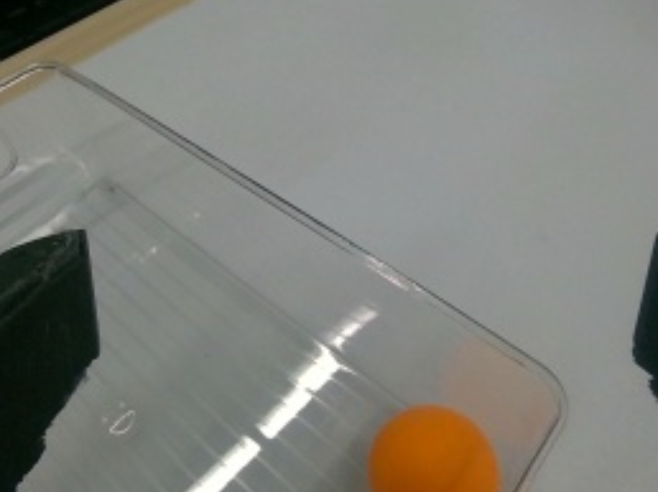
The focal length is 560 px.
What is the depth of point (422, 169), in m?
0.305
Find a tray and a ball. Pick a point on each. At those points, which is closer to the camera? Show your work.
Tray: at (197, 195), depth: about 30.7 cm
Ball: at (437, 467), depth: about 16.2 cm
Comparison: 16.2 < 30.7
Closer to the camera: ball
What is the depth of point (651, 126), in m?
0.311
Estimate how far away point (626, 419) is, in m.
0.207
